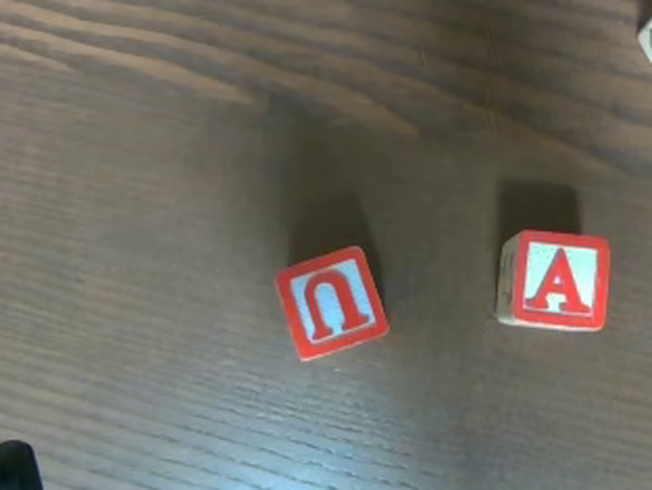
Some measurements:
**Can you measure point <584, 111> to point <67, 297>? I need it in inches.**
8.1 inches.

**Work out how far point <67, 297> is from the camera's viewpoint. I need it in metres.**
0.255 metres.

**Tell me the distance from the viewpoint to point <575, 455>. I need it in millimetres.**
236 millimetres.

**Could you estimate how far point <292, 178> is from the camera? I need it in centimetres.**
25.5 centimetres.

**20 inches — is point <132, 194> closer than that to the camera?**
Yes.

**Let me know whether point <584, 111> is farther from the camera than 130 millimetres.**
Yes.

